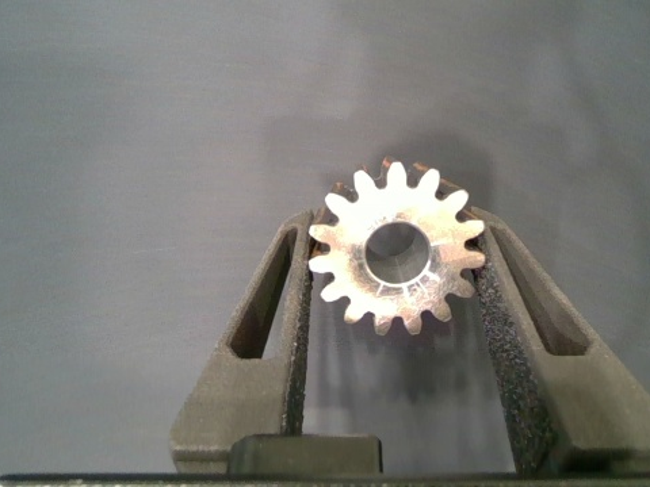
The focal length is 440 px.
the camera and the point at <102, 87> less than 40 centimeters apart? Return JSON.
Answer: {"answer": true}
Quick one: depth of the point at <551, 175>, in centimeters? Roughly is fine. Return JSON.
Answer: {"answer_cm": 15}
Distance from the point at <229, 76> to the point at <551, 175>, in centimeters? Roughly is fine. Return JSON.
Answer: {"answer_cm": 12}
